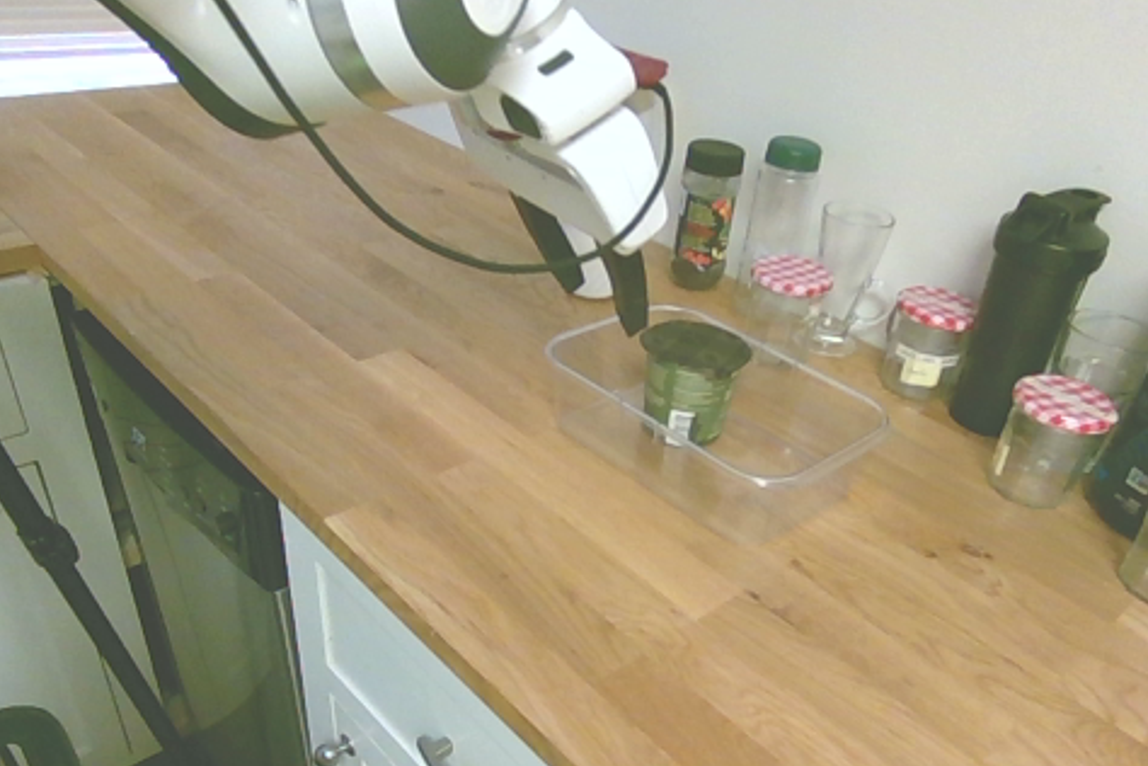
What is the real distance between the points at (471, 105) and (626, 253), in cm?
13.2
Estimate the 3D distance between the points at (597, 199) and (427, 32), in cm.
14.4
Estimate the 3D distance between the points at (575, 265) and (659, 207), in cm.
17.1
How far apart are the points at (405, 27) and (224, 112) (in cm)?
12.8
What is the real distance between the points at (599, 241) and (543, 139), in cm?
9.7
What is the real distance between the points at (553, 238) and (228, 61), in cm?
28.1
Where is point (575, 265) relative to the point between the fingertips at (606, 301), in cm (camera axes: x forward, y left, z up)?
1.6, 2.4, 3.2
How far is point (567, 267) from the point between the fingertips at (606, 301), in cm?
4.4
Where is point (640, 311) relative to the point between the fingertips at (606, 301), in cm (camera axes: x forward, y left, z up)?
-4.3, -2.3, -1.7
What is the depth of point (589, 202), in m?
0.564
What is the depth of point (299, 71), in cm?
45.4
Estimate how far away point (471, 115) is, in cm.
56.1
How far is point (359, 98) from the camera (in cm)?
46.4
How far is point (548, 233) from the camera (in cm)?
69.5
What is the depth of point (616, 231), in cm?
55.6
